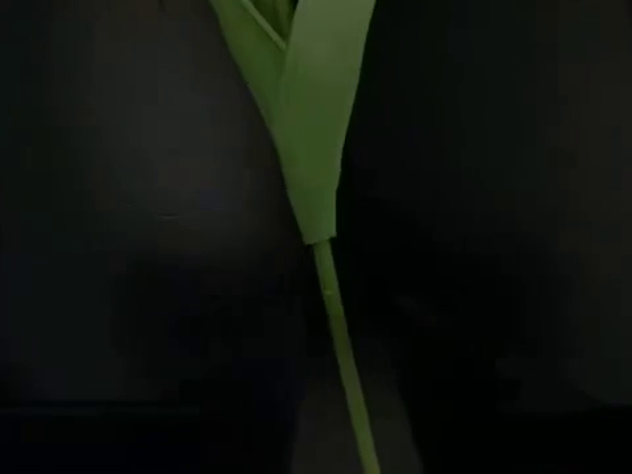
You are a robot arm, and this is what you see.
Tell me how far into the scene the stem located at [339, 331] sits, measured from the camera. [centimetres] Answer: That's 10.8 centimetres.
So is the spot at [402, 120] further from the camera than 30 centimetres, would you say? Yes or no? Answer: no
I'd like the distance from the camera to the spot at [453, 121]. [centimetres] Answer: Roughly 10.7 centimetres.
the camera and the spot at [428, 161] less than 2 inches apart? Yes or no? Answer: no
